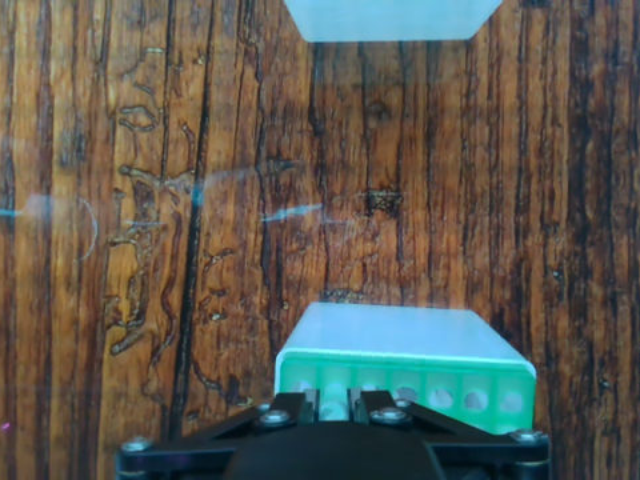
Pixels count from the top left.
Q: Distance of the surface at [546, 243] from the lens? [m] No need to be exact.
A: 0.41 m.
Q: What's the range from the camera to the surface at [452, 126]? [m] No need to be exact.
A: 0.41 m.
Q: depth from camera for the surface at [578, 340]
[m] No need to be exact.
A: 0.42 m.
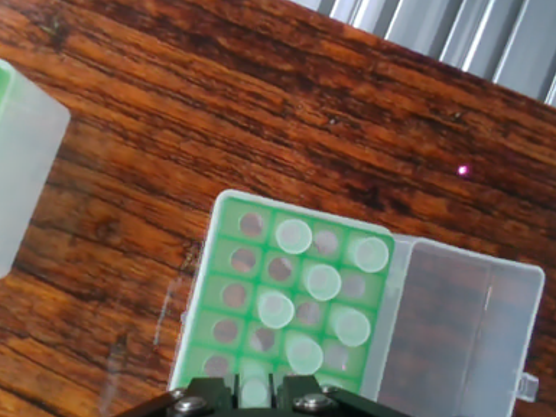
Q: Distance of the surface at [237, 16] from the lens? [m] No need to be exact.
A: 0.43 m.
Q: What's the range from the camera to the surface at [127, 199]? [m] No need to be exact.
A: 0.43 m.
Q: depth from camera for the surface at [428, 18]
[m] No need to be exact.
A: 0.44 m.
